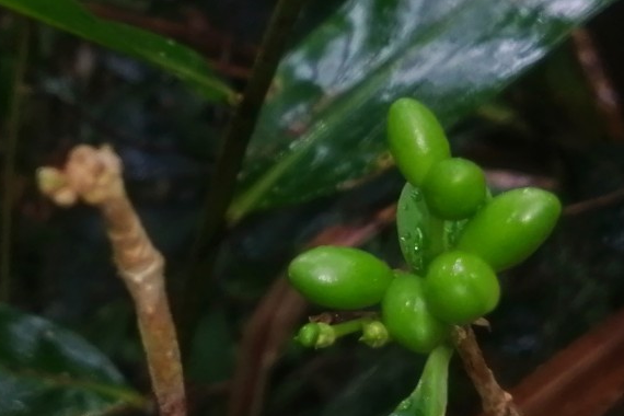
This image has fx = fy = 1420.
Query: Between the green fruit near (510, 226) and the cluster of green berries near (430, 246), what's the distance (millimetres)? Tell me briefly.
Result: Straight-line distance, the green fruit near (510, 226) to the cluster of green berries near (430, 246): 13 mm.
Query: The cluster of green berries near (430, 246) — how wide is it in reality (millimetres)? Tell me briefly.
Result: The width across the cluster of green berries near (430, 246) works out to 33 mm.
Query: Planning a pinch grasp on the green fruit near (510, 226): how wide is it (millimetres)? Tell me briefly.
Result: For the green fruit near (510, 226), the width is 8 mm.
